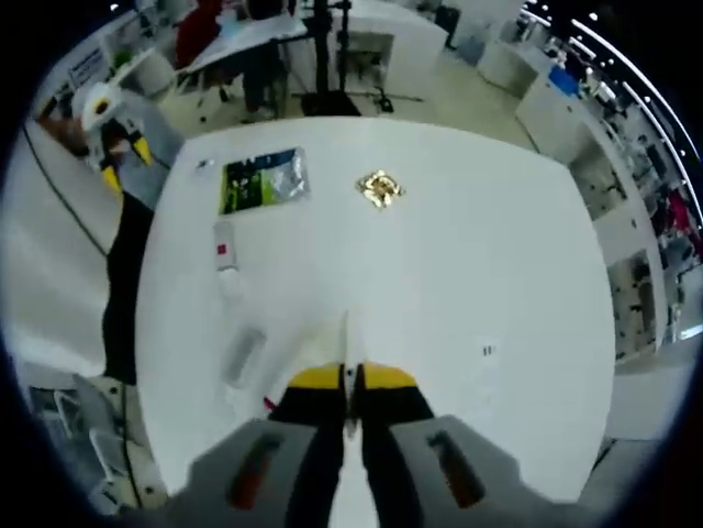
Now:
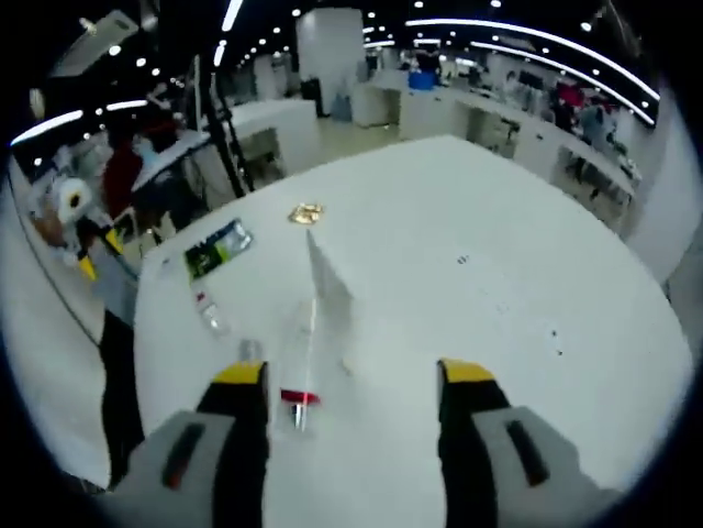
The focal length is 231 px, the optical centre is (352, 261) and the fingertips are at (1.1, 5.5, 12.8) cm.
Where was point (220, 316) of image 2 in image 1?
[236, 284]
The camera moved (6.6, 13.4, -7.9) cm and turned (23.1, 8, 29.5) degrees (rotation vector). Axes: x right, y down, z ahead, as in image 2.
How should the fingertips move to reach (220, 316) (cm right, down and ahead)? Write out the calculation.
Same point in image 1: (236, 284)
Lens distortion: large, but it mostly cancels out here
With the camera's turn undone = (236, 284) rotated by (-23.1, -8, -29.5) degrees = (227, 477)
Shift in y = 477 − 316 = 161 px
Pixels from centre = 477 − 261 = 216 px
Depth = (focal length × move down − pixels from centre × move ahead) ÷ shift = (231 × 13.4 − 216 × (-7.9)) ÷ 161 = (3095.4 − (-1706.4)) ÷ 161 = 4801.8 ÷ 161 = 29.8 cm
Right of the camera ≈ -19.9 cm
Down from the camera ≈ 8.2 cm
From the fingertips = (right, down, depth) − fingertips = (-19.9, 8.2, 29.8) − (1.1, 5.5, 12.8) = (-21.0, 2.7, 17.0) cm
Would closing now pinch that exact spot? no
